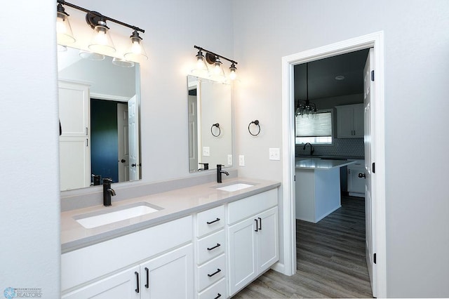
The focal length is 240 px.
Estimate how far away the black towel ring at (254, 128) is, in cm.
255.5
